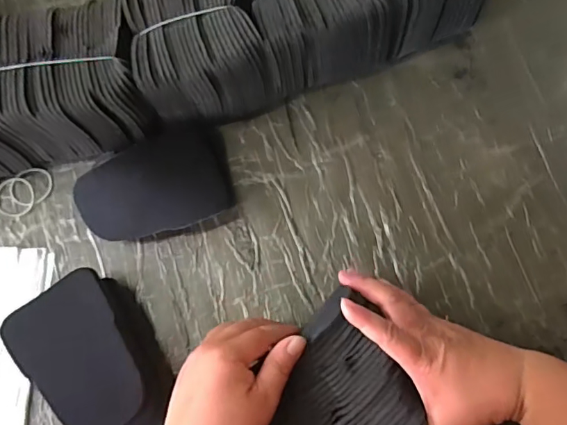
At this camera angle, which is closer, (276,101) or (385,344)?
(385,344)

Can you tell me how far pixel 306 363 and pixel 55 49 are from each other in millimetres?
360

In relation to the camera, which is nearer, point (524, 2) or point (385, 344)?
point (385, 344)

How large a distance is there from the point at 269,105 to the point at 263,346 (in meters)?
0.253

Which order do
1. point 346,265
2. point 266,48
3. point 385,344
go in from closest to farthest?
point 385,344 → point 266,48 → point 346,265

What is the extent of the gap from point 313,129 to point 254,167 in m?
0.074

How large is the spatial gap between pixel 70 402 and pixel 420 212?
1.205 feet

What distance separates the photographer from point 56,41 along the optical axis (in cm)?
45.3

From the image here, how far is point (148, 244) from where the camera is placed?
0.494 metres

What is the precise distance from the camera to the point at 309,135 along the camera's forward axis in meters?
0.502

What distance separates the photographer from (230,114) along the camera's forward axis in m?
0.494

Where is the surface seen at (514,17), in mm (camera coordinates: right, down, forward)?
(261, -220, 506)

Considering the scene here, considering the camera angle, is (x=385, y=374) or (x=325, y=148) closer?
(x=385, y=374)

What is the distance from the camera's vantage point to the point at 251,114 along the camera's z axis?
50.9cm

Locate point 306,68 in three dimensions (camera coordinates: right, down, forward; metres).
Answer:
(0.025, -0.144, 0.468)

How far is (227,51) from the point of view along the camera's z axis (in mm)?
422

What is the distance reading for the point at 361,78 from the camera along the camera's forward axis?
0.506 metres

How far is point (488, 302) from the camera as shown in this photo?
45.2 cm

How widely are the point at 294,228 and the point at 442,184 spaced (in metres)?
0.162

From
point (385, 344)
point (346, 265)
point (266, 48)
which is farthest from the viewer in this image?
point (346, 265)

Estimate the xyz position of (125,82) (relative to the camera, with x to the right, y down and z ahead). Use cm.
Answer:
(-13.8, -11.5, 42.8)

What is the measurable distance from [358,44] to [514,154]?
0.657 ft

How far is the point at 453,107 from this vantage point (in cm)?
49.4
